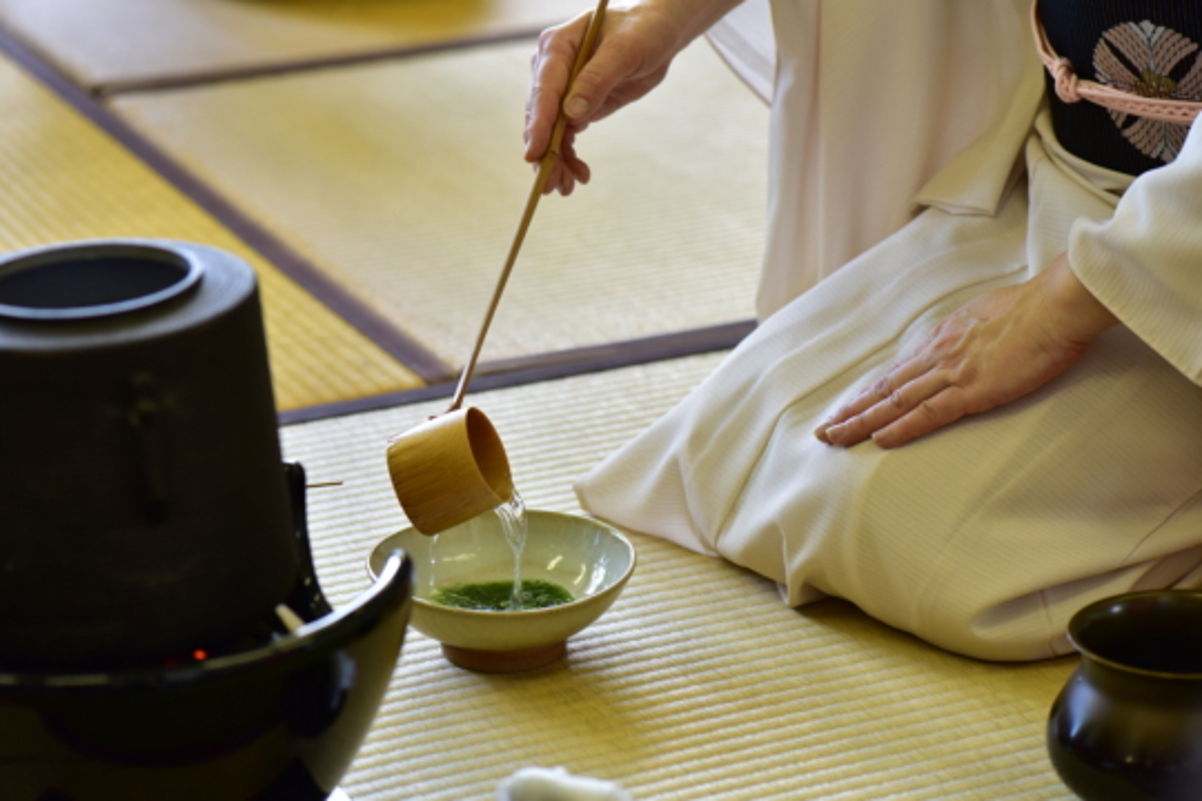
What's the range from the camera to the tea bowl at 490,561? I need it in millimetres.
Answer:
roughly 1389 millimetres
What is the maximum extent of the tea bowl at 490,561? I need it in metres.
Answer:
roughly 0.145 metres
